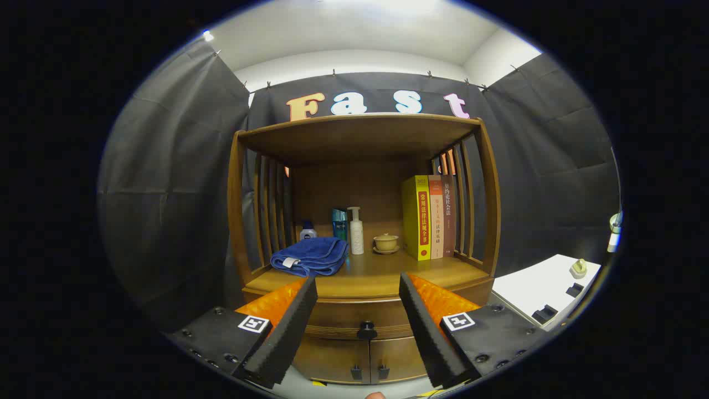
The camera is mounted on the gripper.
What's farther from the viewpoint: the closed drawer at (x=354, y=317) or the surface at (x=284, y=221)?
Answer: The surface at (x=284, y=221).
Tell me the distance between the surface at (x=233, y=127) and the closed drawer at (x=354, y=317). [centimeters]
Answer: 128.3 cm.
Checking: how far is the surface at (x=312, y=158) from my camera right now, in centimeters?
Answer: 58.2 cm.
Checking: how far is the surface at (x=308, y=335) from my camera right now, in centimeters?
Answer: 28.4 cm.
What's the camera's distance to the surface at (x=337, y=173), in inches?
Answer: 26.6 in.
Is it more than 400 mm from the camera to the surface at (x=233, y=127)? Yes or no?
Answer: Yes.
